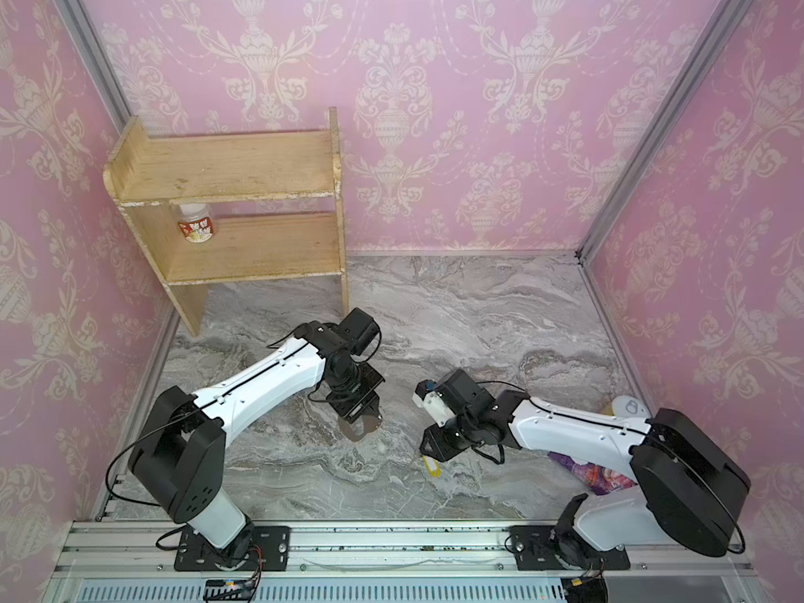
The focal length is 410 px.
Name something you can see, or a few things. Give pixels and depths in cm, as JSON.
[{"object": "wooden two-tier shelf", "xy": [241, 249], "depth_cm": 95.5}]
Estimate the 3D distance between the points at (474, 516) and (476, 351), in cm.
37.1
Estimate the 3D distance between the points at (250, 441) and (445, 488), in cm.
41.4
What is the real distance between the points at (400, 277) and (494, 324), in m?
0.29
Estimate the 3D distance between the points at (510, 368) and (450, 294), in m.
0.26
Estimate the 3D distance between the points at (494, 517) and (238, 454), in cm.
52.2
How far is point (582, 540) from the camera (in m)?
0.63
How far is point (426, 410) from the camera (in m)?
0.80
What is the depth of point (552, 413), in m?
0.57
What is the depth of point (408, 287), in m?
1.17
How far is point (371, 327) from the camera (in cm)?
70.2
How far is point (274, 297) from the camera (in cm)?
113.5
